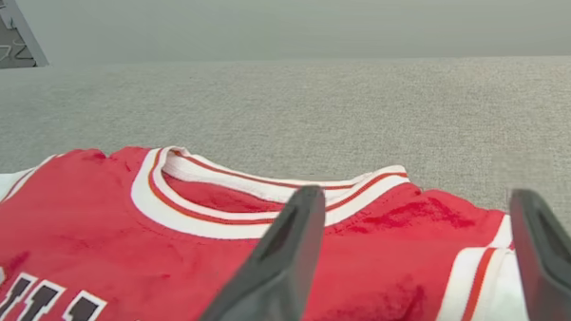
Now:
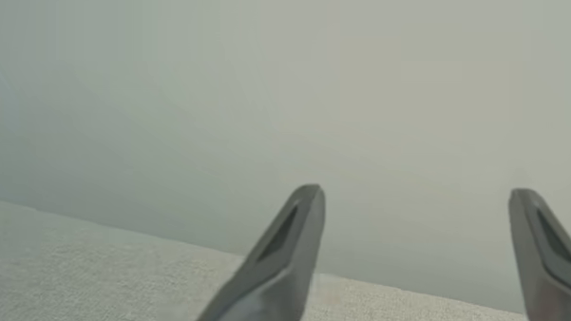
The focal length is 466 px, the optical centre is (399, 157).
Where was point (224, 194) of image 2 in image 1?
[332, 40]
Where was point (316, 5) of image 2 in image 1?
out of view
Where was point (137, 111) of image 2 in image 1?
out of view
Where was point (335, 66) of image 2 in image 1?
out of view
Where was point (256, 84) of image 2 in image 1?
out of view
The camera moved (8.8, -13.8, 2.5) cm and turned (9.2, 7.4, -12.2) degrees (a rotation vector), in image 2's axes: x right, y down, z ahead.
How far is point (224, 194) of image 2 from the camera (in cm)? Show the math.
Match in image 1: (332, 40)
Lens distortion: small
Without the rotation = (332, 40) rotated by (-9.2, -7.4, 12.2) degrees = (291, 97)
Shift in y = 97 - 194 = -97 px
Pixels from centre = 97 - 157 = -60 px
Depth = (focal length × move down - pixels from centre × move ahead) / shift = (466 × (-13.8) - (-60) × 2.5) / (-97) = (-6430.8 - (-150)) / (-97) = -6280.8 / (-97) = 64.8 cm
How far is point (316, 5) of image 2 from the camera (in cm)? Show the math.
Match in image 1: out of view, so can't triangulate
Depth by eye ≈ 51.2 cm
